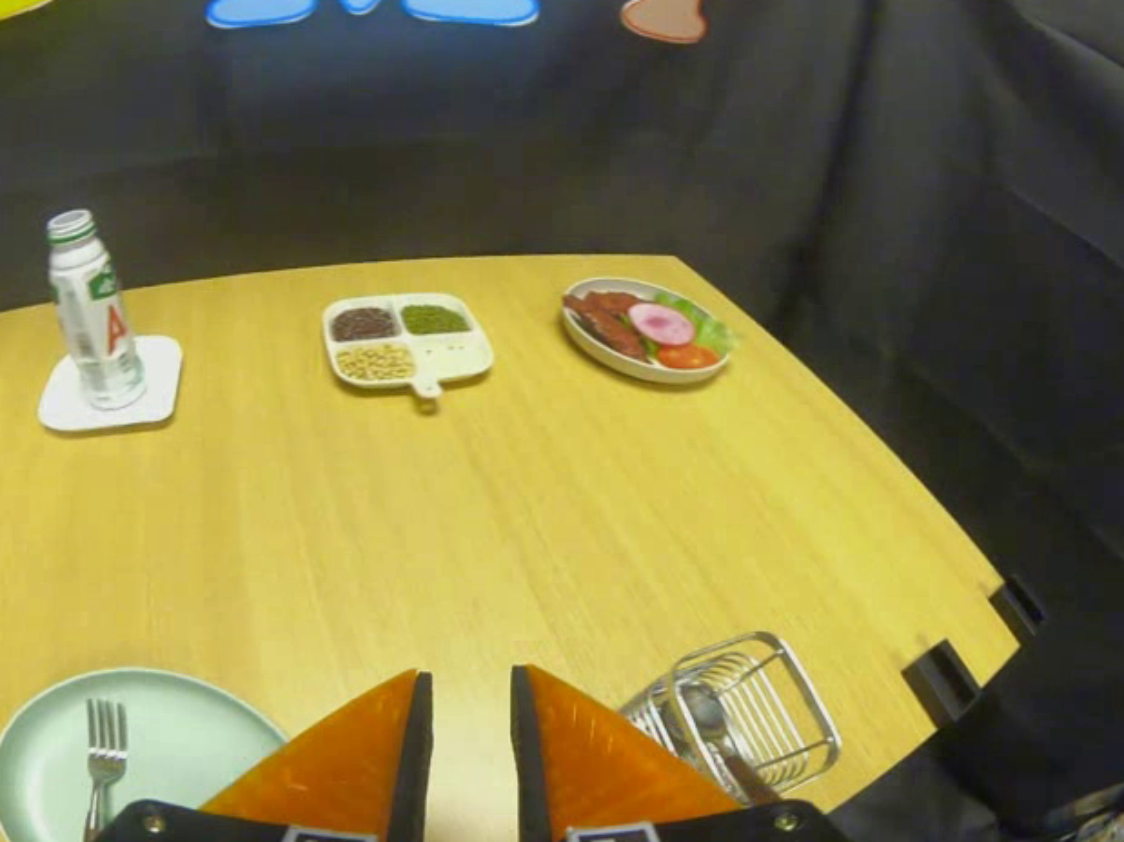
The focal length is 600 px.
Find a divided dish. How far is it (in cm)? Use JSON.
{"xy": [407, 342], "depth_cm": 57.1}
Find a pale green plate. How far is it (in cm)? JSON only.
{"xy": [197, 717], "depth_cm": 26.5}
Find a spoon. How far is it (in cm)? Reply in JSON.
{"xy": [716, 728], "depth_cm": 28.5}
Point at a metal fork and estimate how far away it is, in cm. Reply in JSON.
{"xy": [102, 764], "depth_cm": 23.1}
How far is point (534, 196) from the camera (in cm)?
70.2
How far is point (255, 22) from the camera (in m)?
0.41
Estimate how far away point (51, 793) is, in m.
0.21
